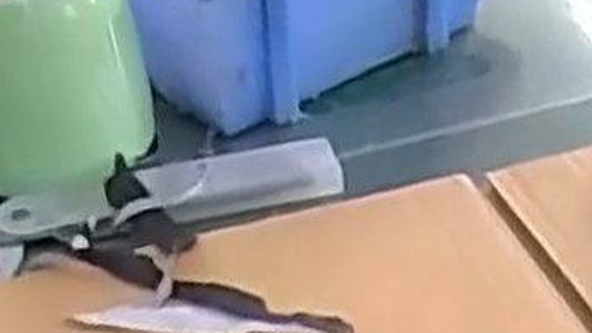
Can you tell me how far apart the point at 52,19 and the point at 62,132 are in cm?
8.4

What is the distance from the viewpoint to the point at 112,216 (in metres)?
0.492

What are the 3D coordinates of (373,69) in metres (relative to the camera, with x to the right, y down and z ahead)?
(0.035, -0.043, 0.584)

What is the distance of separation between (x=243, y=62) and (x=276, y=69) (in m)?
0.017

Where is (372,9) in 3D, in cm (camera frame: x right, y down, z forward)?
(3.3, -6.8, 56.6)

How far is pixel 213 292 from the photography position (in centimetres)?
44.2

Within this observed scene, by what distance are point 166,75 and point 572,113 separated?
171 mm

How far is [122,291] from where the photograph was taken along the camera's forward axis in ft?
1.450

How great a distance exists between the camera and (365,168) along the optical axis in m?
0.535

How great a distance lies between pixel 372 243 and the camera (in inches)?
18.19

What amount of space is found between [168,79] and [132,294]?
140 millimetres

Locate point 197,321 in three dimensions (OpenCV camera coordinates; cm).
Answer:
(-3.2, 5.1, 43.2)

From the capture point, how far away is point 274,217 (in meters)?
0.481

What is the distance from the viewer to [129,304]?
0.437 meters

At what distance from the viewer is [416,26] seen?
588 millimetres

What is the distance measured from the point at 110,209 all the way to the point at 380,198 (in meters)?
0.100

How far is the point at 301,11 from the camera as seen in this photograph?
54.1 cm
